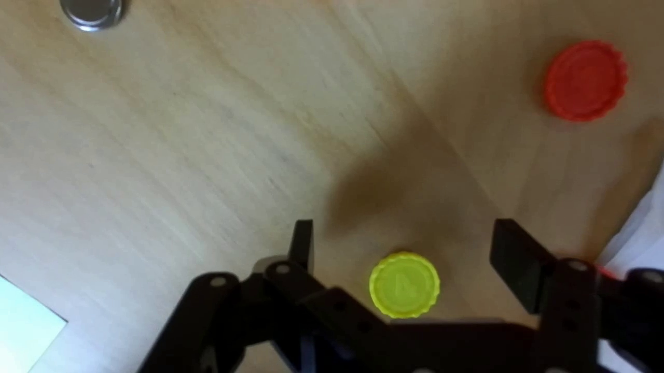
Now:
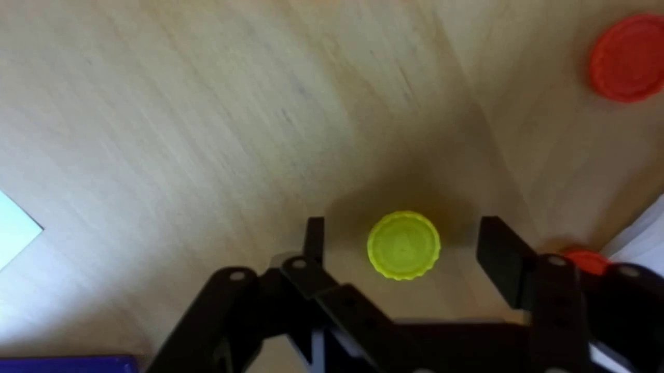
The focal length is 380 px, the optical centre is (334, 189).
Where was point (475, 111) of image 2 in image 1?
[447, 150]
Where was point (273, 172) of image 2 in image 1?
[270, 236]
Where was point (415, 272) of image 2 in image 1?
[419, 309]
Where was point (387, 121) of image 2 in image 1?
[367, 173]
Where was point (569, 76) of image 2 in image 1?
[527, 105]
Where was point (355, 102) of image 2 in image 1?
[335, 161]
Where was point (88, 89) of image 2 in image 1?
[93, 189]
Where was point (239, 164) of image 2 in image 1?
[238, 234]
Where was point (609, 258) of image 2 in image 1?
[605, 266]
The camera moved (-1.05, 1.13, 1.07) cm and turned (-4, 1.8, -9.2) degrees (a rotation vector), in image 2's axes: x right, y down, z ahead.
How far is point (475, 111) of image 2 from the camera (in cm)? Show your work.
In image 1: (447, 150)
Lens distortion: small
Corrected for the turn = (447, 150) rotated by (4, -1.8, 9.2) degrees = (442, 141)
Disparity in x = 442 − 475 = -33 px
Pixels from centre = 442 − 334 = 108 px
Depth = (focal length × move right − pixels from centre × move ahead) ÷ disparity = (380 × (-1.05) − 108 × 1.07) ÷ (-33) = (-399 − 115.56) ÷ (-33) = -514.56 ÷ (-33) = 15.6 cm
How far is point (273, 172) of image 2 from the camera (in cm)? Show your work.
In image 1: (270, 236)
Lens distortion: small
Corrected for the turn = (270, 236) rotated by (4, -1.8, 9.2) degrees = (253, 198)
Disparity in y = 198 − 172 = 26 px
Pixels from centre = 198 − 189 = 9 px
Depth = (focal length × move down − pixels from centre × move ahead) ÷ disparity = (380 × 1.13 − 9 × 1.07) ÷ 26 = (429.4 − 9.63) ÷ 26 = 419.77 ÷ 26 = 16.1 cm
